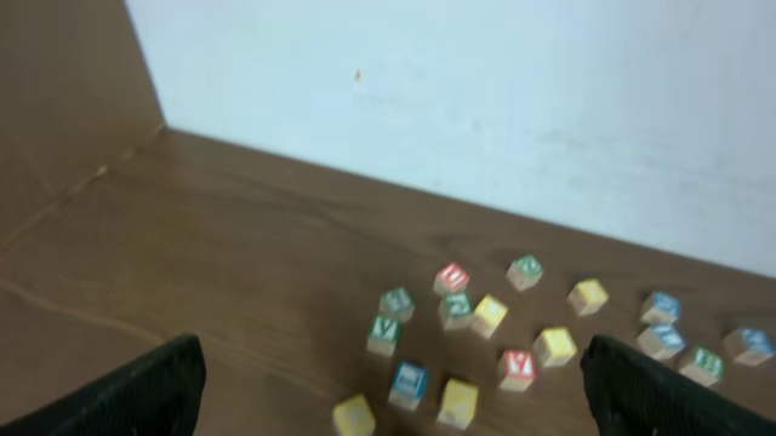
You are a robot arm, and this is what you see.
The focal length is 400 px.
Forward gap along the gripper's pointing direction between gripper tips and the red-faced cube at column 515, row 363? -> Approximately 23.4 cm.
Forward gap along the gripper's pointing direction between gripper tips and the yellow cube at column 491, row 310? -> Approximately 29.4 cm.
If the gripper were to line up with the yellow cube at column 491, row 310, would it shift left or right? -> Right.
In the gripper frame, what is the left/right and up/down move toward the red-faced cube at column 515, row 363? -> 13.2 cm to the right, then 24.9 cm down.
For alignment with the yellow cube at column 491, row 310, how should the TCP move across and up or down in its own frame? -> 11.8 cm to the right, then 22.7 cm down.
